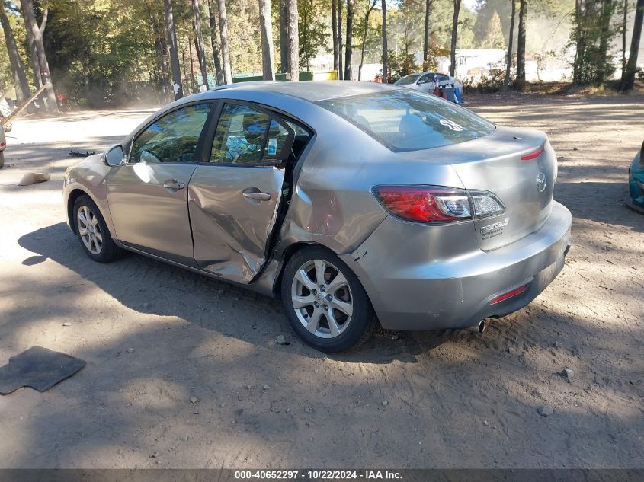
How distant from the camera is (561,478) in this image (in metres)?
2.46

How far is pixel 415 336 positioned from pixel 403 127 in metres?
1.41

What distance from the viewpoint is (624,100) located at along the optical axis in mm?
21281

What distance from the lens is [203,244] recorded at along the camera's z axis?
408cm

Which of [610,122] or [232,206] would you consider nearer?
[232,206]

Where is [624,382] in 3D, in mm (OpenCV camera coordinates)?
(1730, 810, 3109)

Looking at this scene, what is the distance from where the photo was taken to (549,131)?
1331 cm

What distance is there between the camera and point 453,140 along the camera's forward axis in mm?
3539

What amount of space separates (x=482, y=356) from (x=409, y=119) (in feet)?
5.41

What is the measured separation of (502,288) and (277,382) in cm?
144

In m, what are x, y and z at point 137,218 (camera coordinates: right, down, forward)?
(-1.55, -0.19, 4.57)

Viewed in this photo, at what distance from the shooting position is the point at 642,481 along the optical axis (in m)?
2.41

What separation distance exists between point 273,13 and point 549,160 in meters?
39.1

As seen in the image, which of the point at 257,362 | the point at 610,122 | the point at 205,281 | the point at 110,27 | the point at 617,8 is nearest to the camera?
the point at 257,362

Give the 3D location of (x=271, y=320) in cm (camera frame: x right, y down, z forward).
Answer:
(-38, 60, 407)

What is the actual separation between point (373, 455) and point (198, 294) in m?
2.41

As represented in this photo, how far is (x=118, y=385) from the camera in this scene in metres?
3.34

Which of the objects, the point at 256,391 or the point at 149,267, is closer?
the point at 256,391

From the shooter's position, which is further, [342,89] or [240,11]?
[240,11]

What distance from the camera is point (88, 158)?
547cm

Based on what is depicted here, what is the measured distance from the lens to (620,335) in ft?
11.8

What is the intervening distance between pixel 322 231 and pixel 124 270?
2.69 meters

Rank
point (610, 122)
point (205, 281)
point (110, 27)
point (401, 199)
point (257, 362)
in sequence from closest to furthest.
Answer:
point (401, 199) → point (257, 362) → point (205, 281) → point (610, 122) → point (110, 27)
